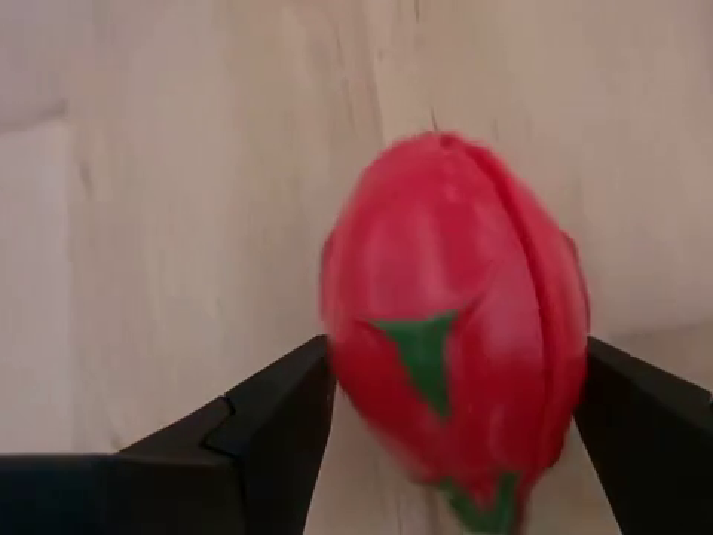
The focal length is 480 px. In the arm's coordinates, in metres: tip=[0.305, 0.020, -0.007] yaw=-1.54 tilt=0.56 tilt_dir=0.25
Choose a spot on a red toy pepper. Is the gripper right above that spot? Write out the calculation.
Red toy pepper: pixel (455, 321)
Going straight down, the gripper lands at: (461, 353)
Error right in the picture: about 0.000 m
Error up in the picture: about 0.004 m
Picture right, in the arm's axes = (cos(yaw), sin(yaw)) = (cos(-1.54), sin(-1.54)) = (0.031, -1.000)
Picture up, in the arm's axes = (-sin(yaw), cos(yaw)) = (1.000, 0.031)
Move = error right * picture right + error up * picture up = 0.000 * (0.031, -1.000) + 0.004 * (1.000, 0.031) = (0.004, 0.000) m
Target = tip + move = (0.305, 0.020) + (0.004, 0.000) = (0.309, 0.020) m
Length of the move = sqrt(0.004^2 + 0.000^2) = 0.004 m
Lined up (within 0.02 m)? 0.004 < 0.02, so yes
